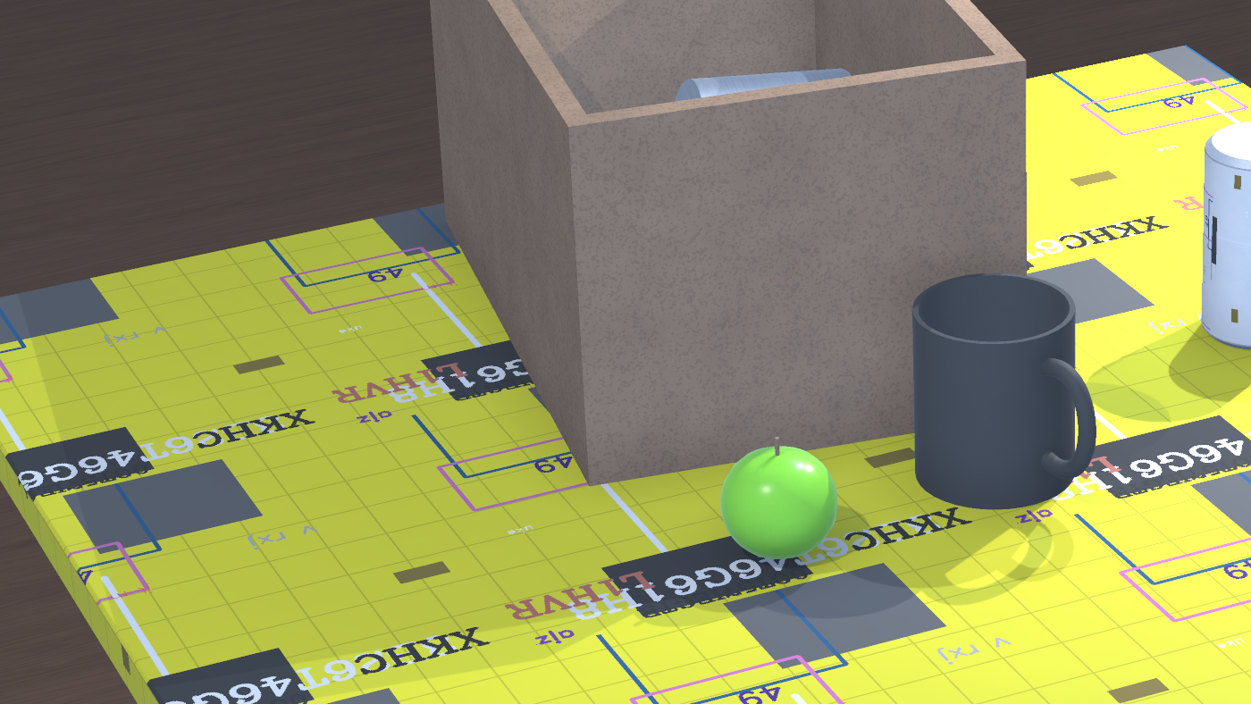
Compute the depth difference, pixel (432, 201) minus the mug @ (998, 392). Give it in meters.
2.21 m
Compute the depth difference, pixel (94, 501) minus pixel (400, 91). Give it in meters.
-2.40 m
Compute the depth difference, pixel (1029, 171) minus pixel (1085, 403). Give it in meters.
0.45 m
